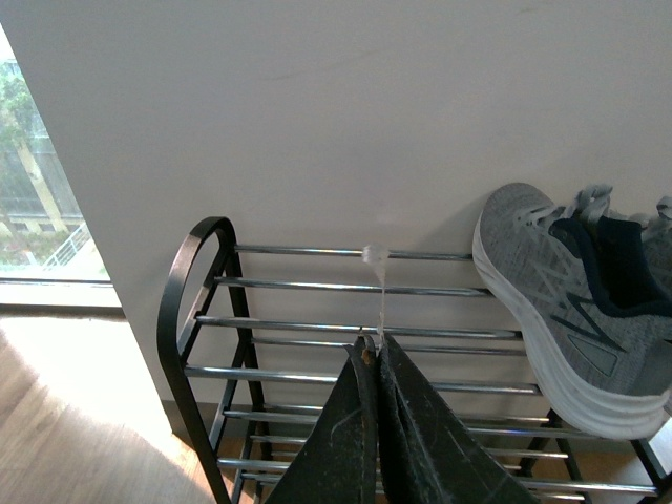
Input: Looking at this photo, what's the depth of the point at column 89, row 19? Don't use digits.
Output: thirty-six centimetres
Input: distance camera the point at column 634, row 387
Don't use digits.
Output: twenty-five centimetres
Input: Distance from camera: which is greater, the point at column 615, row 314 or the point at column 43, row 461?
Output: the point at column 43, row 461
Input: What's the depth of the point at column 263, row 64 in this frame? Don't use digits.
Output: thirty-eight centimetres
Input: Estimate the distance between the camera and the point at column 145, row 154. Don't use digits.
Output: forty-four centimetres
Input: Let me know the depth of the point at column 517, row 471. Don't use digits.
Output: seventy-one centimetres
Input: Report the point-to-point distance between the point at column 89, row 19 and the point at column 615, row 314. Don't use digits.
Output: forty-six centimetres
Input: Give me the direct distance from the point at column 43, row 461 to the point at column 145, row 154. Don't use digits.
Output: seventy-three centimetres
